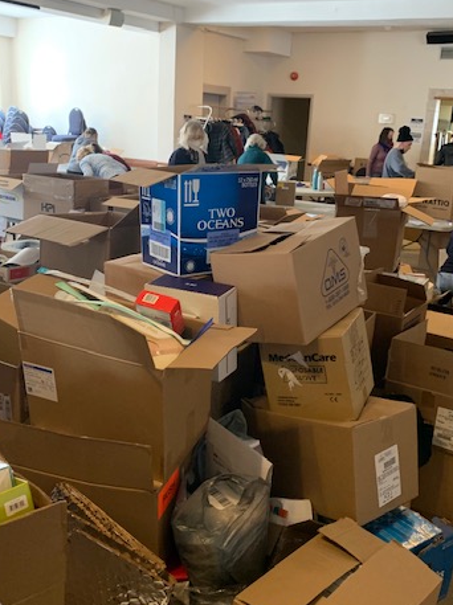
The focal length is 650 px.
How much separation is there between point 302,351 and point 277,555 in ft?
1.86

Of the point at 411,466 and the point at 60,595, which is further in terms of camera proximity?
the point at 411,466

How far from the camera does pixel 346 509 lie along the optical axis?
72.2 inches

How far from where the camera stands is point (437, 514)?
2440 millimetres

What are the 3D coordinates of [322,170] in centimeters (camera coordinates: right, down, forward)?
(116, -161, 784)

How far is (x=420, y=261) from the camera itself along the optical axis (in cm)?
597

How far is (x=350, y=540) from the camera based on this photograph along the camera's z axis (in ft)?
5.24

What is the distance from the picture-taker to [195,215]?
2005 mm

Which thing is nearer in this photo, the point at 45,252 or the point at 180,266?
the point at 180,266

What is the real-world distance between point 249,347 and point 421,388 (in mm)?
672

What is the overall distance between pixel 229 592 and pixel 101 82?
1021 cm

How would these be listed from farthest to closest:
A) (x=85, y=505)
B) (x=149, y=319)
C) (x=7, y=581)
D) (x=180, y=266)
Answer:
(x=180, y=266), (x=149, y=319), (x=85, y=505), (x=7, y=581)

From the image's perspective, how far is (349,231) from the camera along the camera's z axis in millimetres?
2122

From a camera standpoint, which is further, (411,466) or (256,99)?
(256,99)

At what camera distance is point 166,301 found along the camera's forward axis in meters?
1.77

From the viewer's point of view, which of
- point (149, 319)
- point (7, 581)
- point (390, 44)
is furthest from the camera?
point (390, 44)

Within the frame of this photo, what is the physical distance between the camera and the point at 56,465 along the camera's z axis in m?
1.56

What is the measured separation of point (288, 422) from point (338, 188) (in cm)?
298

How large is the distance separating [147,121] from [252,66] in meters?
2.22

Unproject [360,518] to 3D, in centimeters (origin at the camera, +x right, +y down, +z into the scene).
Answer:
(38, 61, 183)

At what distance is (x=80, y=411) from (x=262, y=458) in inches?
19.8

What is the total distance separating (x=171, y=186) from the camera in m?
1.98

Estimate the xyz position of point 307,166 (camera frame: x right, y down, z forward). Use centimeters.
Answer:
(140, -234, 1108)
